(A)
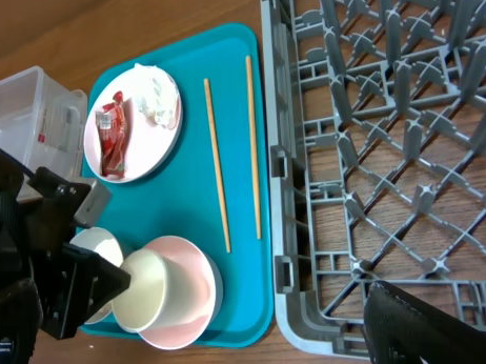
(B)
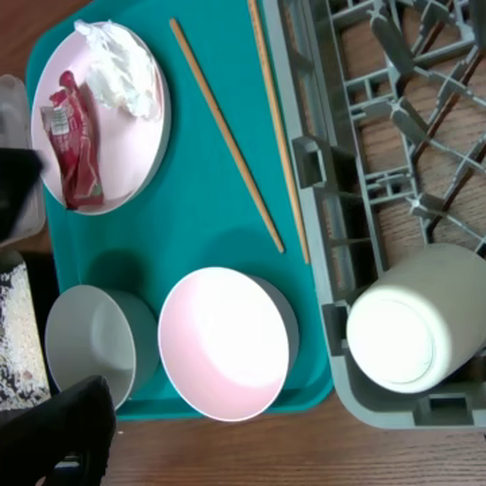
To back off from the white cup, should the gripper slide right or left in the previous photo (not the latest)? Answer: Right
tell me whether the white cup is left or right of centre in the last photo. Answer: Right
